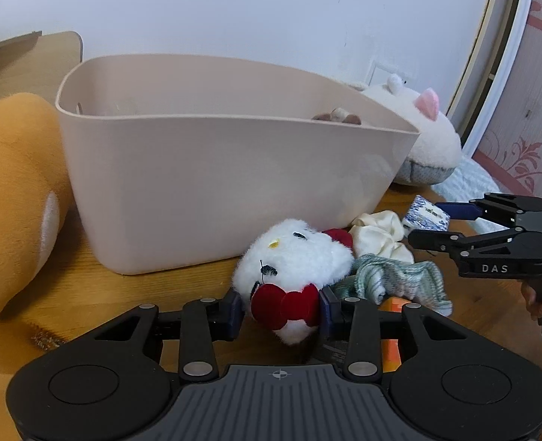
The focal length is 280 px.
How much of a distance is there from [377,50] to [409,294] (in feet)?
1.916

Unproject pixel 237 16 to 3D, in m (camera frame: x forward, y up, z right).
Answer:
(0.380, 0.342, -0.060)

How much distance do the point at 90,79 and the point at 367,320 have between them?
285 millimetres

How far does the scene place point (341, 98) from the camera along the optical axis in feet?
1.053

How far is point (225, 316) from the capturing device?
102mm

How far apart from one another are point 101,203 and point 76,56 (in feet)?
1.033

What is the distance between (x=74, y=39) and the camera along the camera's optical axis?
0.246 metres

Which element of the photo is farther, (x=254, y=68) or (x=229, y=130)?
(x=254, y=68)

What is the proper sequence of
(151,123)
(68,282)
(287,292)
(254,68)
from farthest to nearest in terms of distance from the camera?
(254,68)
(68,282)
(287,292)
(151,123)

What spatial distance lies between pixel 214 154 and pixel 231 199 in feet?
0.113

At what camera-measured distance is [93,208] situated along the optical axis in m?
0.124

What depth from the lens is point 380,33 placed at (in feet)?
1.596

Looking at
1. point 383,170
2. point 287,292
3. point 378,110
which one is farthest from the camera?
point 378,110

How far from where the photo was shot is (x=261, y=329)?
173mm

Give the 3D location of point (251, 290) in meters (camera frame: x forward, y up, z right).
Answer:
(0.132, -0.034, -0.010)

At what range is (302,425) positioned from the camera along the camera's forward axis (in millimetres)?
44

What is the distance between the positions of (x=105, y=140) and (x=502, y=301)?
1.329ft

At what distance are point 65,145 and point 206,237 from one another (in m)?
0.100

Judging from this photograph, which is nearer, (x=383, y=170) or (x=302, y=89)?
(x=383, y=170)

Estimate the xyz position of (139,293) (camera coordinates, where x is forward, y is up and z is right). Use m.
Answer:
(0.169, -0.049, -0.088)

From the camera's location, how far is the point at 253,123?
0.407 feet

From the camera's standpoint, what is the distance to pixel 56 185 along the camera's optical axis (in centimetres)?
13.7
